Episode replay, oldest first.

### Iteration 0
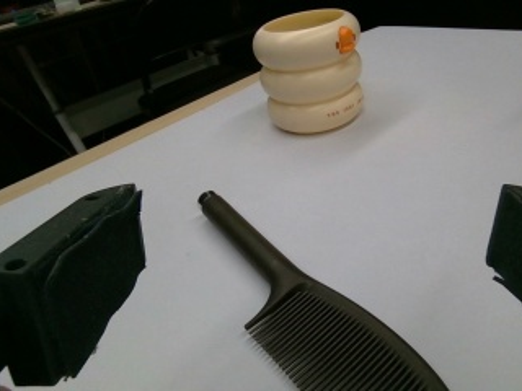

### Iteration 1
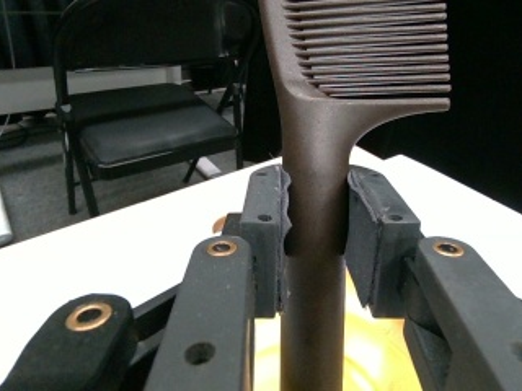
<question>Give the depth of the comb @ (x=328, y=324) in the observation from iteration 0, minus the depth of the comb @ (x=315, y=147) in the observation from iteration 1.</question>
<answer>7.9 cm</answer>
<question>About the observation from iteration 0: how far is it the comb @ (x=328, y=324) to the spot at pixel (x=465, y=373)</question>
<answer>6.4 cm</answer>
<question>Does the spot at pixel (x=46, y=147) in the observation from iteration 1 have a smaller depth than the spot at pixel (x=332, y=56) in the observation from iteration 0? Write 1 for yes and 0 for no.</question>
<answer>0</answer>
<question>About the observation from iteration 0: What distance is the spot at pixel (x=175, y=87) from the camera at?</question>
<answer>128.9 cm</answer>
